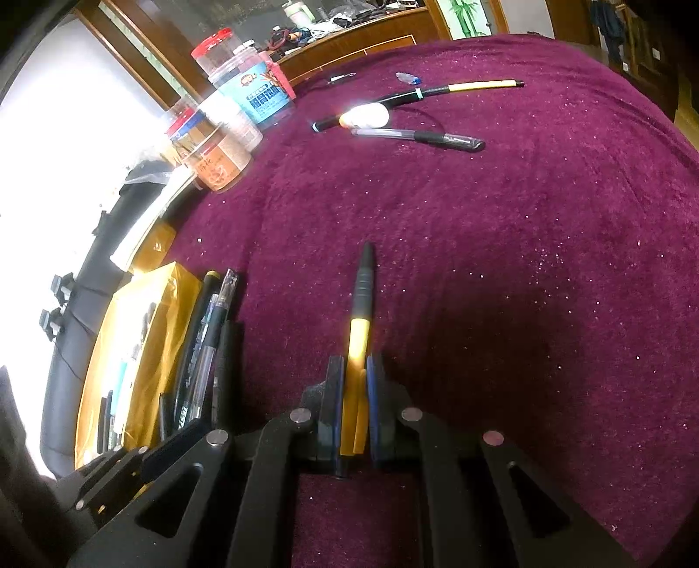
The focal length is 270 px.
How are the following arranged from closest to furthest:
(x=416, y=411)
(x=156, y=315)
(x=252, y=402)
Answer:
(x=416, y=411)
(x=252, y=402)
(x=156, y=315)

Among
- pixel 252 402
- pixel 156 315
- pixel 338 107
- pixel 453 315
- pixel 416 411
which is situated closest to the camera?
pixel 416 411

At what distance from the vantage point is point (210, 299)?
208 mm

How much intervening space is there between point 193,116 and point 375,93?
25.4 centimetres

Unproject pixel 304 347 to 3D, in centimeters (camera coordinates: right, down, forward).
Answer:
(-2.7, 3.0, 15.3)

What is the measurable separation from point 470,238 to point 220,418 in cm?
18.2

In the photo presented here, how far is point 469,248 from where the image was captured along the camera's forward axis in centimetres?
13.6

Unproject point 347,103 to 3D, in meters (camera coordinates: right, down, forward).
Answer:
(-0.005, -0.276, 0.317)

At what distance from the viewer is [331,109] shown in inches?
12.92

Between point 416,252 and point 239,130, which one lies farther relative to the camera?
point 239,130

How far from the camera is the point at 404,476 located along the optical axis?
9.7cm

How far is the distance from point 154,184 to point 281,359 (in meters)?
1.435

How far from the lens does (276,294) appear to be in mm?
184

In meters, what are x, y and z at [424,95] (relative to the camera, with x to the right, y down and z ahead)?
(0.085, -0.232, 0.242)

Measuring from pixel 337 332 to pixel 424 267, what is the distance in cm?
6.0

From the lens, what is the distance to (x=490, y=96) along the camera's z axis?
0.654ft

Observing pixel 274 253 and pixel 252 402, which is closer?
pixel 252 402

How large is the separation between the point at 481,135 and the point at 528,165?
0.055m

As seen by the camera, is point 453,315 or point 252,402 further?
point 252,402

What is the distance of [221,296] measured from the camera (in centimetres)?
18.6

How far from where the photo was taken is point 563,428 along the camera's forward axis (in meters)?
0.075

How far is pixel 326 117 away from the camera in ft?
1.043

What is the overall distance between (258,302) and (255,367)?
0.164 feet
